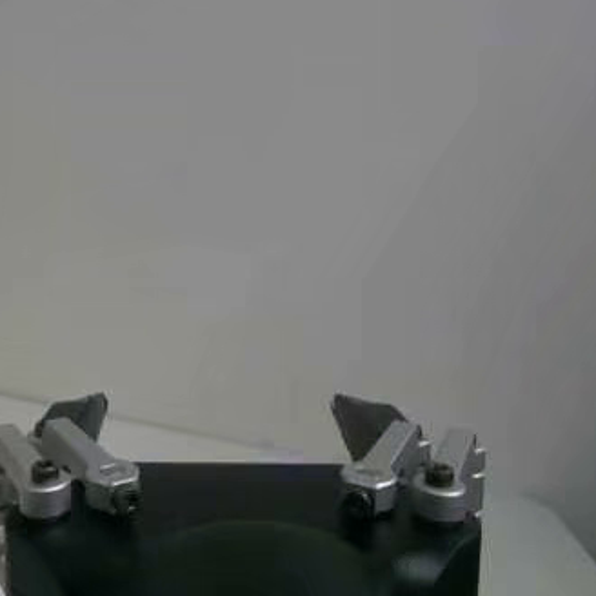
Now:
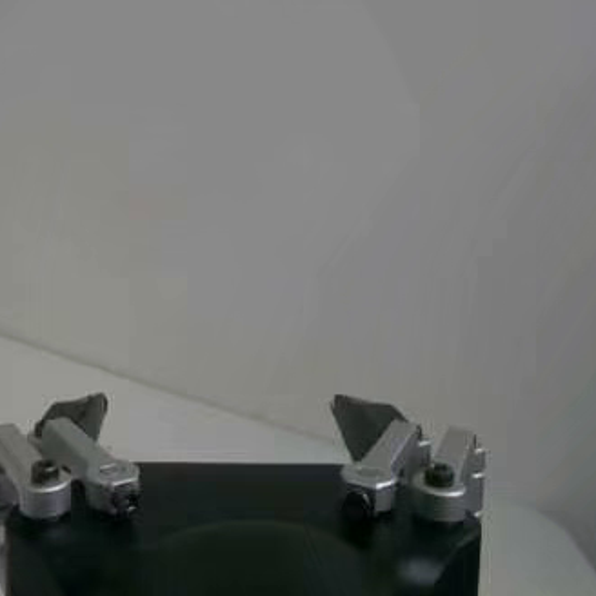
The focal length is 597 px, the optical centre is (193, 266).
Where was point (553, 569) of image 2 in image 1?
[544, 549]
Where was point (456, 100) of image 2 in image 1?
[404, 145]
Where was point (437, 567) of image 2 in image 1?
on the gripper
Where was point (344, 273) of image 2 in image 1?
[327, 306]
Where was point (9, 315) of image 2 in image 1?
[28, 380]
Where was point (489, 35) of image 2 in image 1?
[424, 87]
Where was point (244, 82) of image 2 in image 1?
[217, 149]
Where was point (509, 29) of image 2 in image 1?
[441, 81]
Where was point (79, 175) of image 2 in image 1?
[78, 246]
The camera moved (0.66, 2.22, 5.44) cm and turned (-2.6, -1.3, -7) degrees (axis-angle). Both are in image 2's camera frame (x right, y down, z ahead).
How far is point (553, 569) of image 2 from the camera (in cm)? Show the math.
Match in image 1: (544, 549)
Lens distortion: small
Corrected for the turn = (544, 549) rotated by (2.6, 1.3, 7) degrees = (519, 561)
Parallax in x = 519 - 553 = -34 px
Pixels from centre = 519 - 193 = 326 px
Depth = (focal length × move right - pixels from centre × move ahead) / parallax = (597 × 0.66 - 326 × 5.44) / (-34) = (394.02 - 1773.44) / (-34) = -1379.42 / (-34) = 40.6 cm
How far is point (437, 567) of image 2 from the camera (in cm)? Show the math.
Match in image 1: it moves with the camera, so can't triangulate
Depth ≈ 12.6 cm
